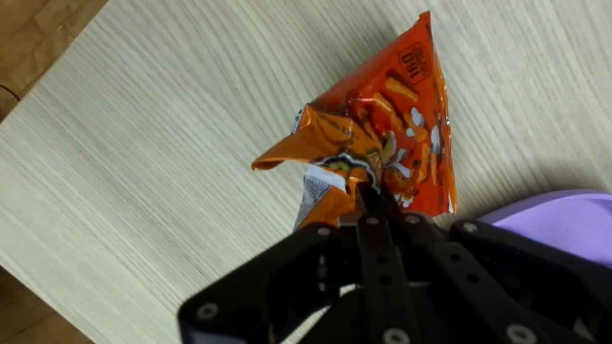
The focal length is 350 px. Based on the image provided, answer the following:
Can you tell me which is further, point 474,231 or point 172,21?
point 172,21

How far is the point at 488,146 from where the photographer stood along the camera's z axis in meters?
0.233

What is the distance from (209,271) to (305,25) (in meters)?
0.209

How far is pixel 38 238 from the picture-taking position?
29.8cm

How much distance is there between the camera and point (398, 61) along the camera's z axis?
0.518 ft

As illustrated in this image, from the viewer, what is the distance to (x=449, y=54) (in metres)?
0.215

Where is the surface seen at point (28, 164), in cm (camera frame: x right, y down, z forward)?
(-21.8, -0.3, 27.2)

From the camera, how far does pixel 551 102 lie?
8.63 inches

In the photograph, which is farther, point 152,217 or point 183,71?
point 152,217

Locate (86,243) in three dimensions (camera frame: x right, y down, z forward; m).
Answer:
(-0.188, 0.064, 0.296)

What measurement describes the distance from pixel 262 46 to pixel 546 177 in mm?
209

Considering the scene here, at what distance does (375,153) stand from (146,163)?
0.185 metres

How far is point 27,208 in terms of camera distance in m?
0.288

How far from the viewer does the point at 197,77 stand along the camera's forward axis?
23.4 cm

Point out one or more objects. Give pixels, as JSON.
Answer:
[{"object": "orange snack bag", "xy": [416, 110]}]

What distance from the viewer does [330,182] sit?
154 millimetres

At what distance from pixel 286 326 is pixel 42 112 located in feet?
0.840

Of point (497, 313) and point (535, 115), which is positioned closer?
point (497, 313)
